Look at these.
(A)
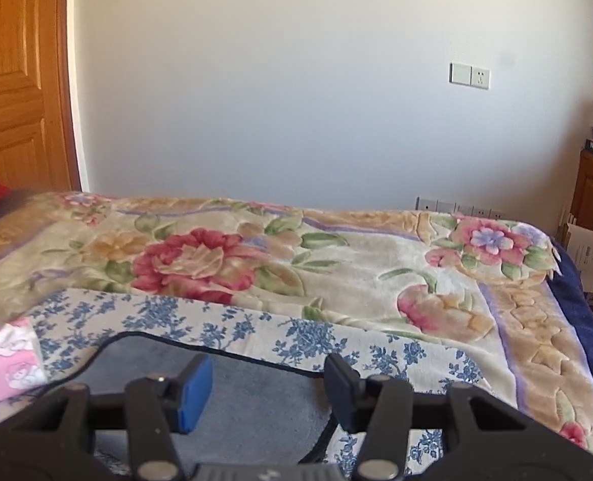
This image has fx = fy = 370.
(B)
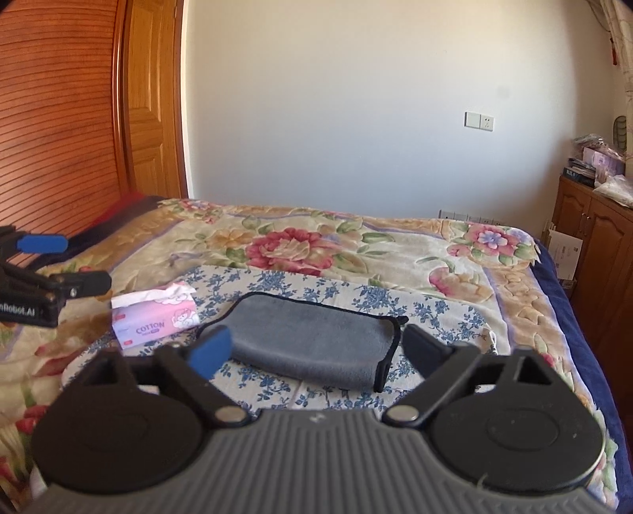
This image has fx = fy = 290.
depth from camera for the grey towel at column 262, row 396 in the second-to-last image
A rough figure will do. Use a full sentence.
The camera's distance to the grey towel at column 262, row 396 in the second-to-last image comes out to 0.4 meters.
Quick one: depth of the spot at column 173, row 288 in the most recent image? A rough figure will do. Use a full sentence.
The photo places the spot at column 173, row 288 in the most recent image at a depth of 0.5 meters.
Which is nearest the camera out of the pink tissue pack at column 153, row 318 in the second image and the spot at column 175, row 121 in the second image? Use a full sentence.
Between the pink tissue pack at column 153, row 318 in the second image and the spot at column 175, row 121 in the second image, the one more in the foreground is the pink tissue pack at column 153, row 318 in the second image.
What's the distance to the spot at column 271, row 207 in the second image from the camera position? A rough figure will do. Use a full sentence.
The spot at column 271, row 207 in the second image lies at roughly 1.1 meters from the camera.
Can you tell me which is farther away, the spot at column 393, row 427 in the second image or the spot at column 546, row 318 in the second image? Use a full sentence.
When the spot at column 393, row 427 in the second image and the spot at column 546, row 318 in the second image are compared by camera distance, the farther is the spot at column 546, row 318 in the second image.
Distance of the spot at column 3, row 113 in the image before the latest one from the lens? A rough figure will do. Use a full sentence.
By my estimate, the spot at column 3, row 113 in the image before the latest one is 1.2 meters from the camera.
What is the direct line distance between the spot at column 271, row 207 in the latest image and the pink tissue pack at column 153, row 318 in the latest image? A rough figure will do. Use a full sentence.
A string stretched from the spot at column 271, row 207 in the latest image to the pink tissue pack at column 153, row 318 in the latest image would measure 0.7 meters.
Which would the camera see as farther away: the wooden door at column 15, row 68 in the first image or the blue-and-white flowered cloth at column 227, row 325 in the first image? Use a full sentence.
Of the wooden door at column 15, row 68 in the first image and the blue-and-white flowered cloth at column 227, row 325 in the first image, the more remote from the camera is the wooden door.
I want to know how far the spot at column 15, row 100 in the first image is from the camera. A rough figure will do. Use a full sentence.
Measured from the camera, the spot at column 15, row 100 in the first image is 1.3 meters away.
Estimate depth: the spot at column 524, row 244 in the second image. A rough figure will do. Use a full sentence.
The camera's distance to the spot at column 524, row 244 in the second image comes out to 0.8 meters.
